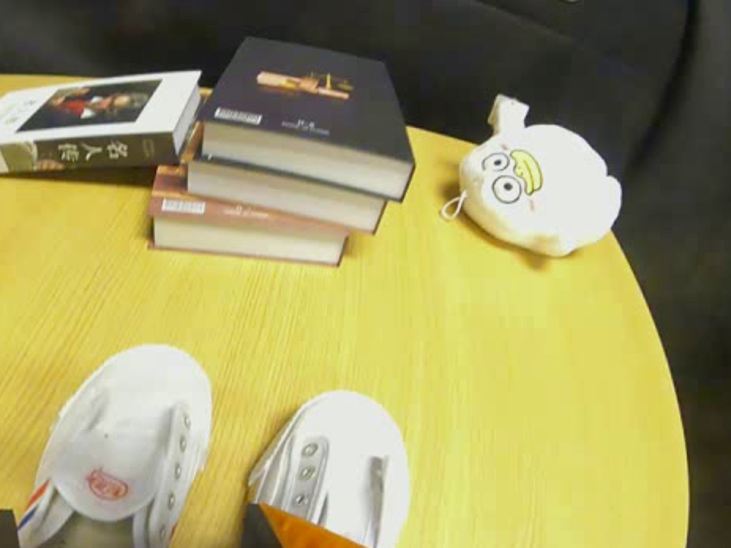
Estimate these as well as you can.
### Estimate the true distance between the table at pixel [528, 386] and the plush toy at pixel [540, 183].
9.2 inches

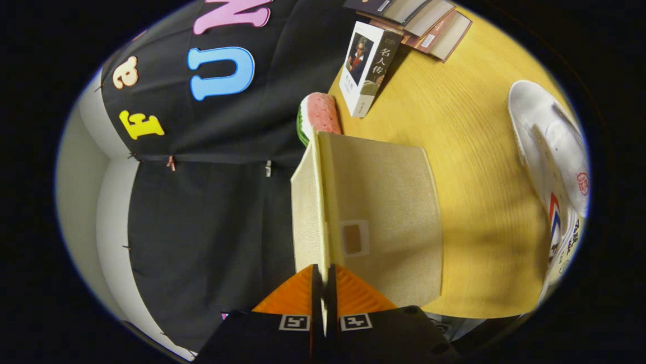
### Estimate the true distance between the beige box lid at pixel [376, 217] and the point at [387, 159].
3.1 inches

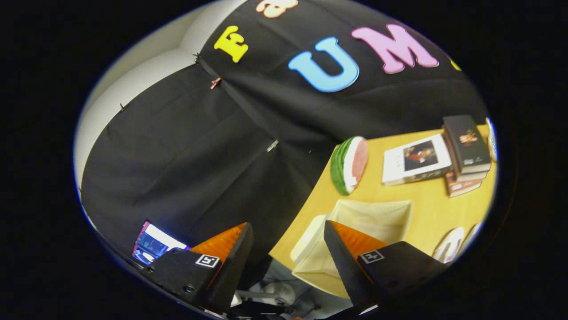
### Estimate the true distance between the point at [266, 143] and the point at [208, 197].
24.6 inches

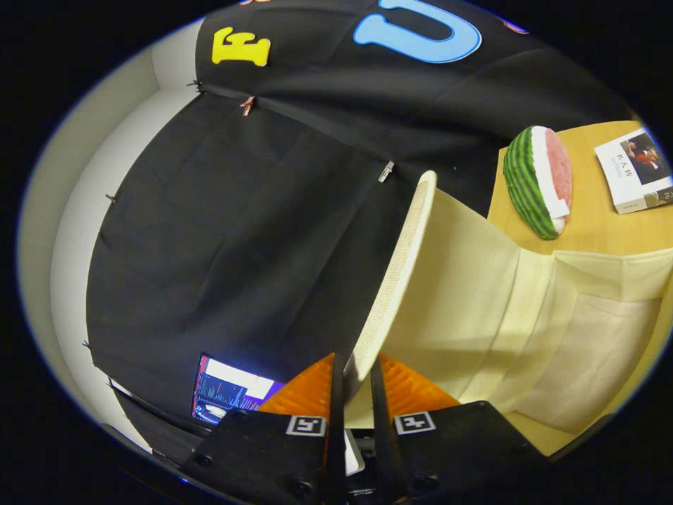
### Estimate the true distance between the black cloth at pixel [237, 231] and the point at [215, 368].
23.2 inches

